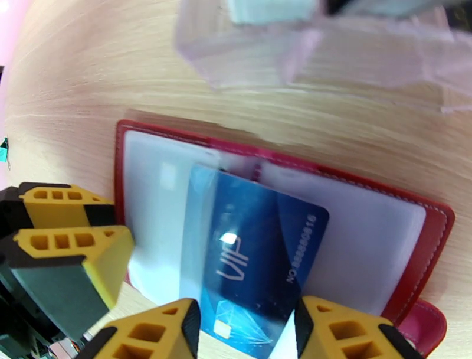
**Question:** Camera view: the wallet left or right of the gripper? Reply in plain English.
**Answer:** Compared with the jaws, the wallet is off to the right.

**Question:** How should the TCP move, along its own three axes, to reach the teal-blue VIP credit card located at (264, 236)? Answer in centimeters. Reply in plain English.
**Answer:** The fingertips will meet the teal-blue VIP credit card located at (264, 236) after a gripper-frame move of 0.5 cm right, 3.0 cm up and 1.1 cm forward.

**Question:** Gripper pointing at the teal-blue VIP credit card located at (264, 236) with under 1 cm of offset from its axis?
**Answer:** No

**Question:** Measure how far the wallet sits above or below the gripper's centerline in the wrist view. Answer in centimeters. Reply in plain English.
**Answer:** In tool coordinates, the vertical delta from the gripper's pointing axis to the wallet is 3.5 cm up.

